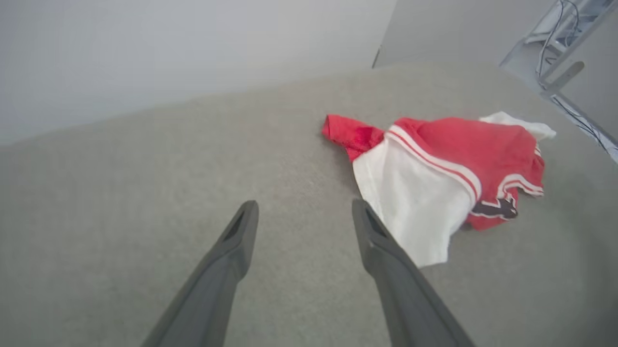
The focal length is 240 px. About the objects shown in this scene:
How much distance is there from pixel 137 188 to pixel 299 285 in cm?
18.5

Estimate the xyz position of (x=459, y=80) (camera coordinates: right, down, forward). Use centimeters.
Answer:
(28.4, -16.1, 42.9)

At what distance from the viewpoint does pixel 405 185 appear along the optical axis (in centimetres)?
23.3

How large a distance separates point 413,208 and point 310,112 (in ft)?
0.58

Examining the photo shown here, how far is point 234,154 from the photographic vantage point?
0.877 ft

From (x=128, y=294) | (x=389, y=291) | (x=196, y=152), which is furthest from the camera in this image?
(x=196, y=152)

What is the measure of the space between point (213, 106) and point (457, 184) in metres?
0.29

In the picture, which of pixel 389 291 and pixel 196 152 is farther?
pixel 196 152

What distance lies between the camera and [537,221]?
0.967 ft

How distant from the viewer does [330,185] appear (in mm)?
261

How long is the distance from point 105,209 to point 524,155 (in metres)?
0.44

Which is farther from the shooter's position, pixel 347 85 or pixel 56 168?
pixel 347 85

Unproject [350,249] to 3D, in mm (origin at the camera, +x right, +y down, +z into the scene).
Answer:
(43, 80, 229)

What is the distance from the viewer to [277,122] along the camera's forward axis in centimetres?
30.3

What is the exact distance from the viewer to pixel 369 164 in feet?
0.81

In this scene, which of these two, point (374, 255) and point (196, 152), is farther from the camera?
point (196, 152)

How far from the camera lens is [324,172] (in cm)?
26.8

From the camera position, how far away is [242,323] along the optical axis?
188 millimetres

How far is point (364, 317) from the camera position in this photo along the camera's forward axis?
205 millimetres

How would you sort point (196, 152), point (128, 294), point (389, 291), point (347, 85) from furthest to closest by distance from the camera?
point (347, 85) > point (196, 152) > point (128, 294) > point (389, 291)

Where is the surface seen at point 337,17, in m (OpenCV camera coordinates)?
(0.067, -0.326, 0.506)

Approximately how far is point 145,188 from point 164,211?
35 mm

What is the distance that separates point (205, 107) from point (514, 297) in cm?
42.4
